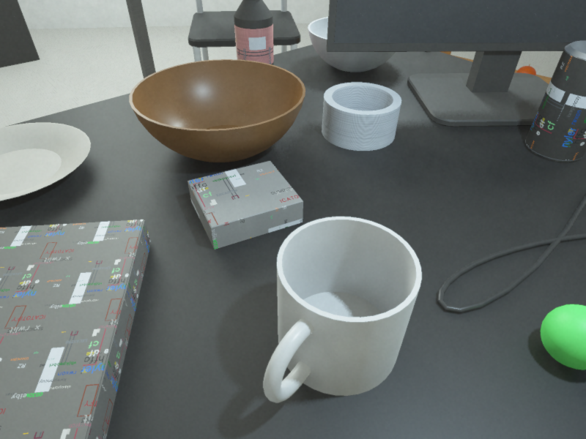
Depth-wise, of the bowl at pixel [218, 107] and the mug at pixel [346, 286], the nearer is the mug.
The camera sees the monitor at pixel [464, 32] at a depth of 55.4 centimeters.
Of the box at pixel [245, 203] and the surface at [28, 405], the one with the larger depth is the box at pixel [245, 203].
Comparing the surface at [254, 341] and the surface at [130, 190], the smaller distance from the camera belongs to the surface at [254, 341].
